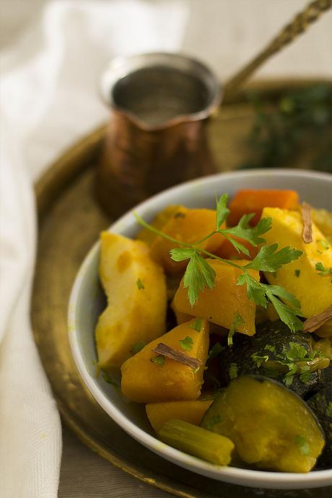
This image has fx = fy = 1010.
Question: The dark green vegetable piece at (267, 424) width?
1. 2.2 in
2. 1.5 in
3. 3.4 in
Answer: 2

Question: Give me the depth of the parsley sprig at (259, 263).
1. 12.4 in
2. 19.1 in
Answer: 2

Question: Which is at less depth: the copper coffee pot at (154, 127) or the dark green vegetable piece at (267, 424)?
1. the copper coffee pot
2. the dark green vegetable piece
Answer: 2

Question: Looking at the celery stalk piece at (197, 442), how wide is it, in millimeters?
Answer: 12 mm

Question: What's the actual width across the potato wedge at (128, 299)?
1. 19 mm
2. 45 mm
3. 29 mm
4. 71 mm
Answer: 3

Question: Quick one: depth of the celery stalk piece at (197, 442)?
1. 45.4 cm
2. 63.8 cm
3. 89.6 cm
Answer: 1

